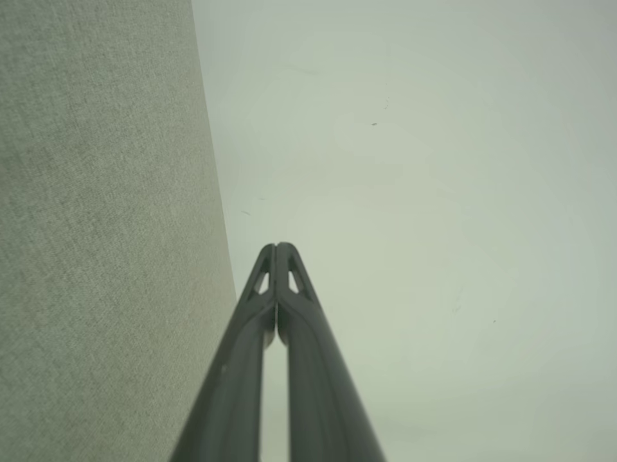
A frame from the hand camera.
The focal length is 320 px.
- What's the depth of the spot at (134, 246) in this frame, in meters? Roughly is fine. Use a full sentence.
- In this image, the depth of the spot at (134, 246) is roughly 0.23 m.
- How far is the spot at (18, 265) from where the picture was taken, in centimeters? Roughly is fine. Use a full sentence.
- The distance from the camera to the spot at (18, 265) is 13 cm.
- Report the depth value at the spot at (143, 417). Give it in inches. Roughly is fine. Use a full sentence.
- The range from the camera to the spot at (143, 417) is 9 in.
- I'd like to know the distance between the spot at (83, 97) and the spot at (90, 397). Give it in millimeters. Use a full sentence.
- Measured in 3D, the distance from the spot at (83, 97) to the spot at (90, 397) is 190 mm.
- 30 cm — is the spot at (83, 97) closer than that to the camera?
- Yes.
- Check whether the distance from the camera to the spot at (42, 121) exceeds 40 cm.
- No.
